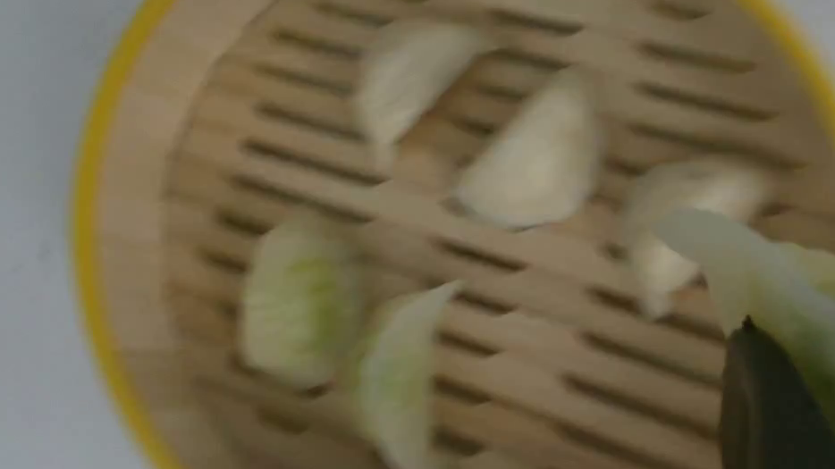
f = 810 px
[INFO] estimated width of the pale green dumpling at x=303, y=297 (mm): 36
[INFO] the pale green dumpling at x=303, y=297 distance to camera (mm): 234
